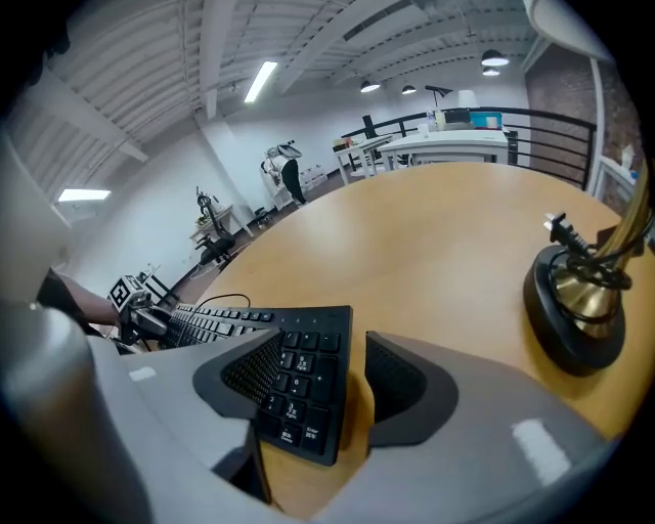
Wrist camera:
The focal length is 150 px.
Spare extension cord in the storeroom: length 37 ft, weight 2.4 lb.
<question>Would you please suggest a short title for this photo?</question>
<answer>Gripper at a Round Workspace Table</answer>
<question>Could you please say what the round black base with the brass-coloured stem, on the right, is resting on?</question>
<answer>It is resting on the round wooden table.</answer>
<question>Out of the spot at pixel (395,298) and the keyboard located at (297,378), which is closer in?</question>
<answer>keyboard located at (297,378)</answer>
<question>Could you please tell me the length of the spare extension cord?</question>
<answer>37 ft</answer>
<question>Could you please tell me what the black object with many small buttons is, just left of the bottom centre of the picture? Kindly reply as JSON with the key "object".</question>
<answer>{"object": "keyboard"}</answer>
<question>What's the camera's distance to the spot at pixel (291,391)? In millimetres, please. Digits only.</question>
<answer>101</answer>
